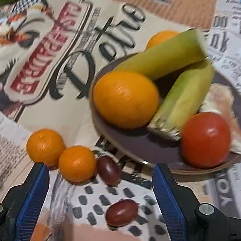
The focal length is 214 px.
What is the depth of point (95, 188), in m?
0.18
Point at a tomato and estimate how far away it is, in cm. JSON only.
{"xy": [206, 139], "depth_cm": 15.6}
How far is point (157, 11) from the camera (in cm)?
39.4
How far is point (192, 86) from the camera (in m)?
0.20
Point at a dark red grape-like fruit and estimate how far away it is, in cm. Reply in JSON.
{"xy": [108, 169], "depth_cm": 18.3}
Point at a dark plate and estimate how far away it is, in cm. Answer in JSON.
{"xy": [139, 154], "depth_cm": 18.2}
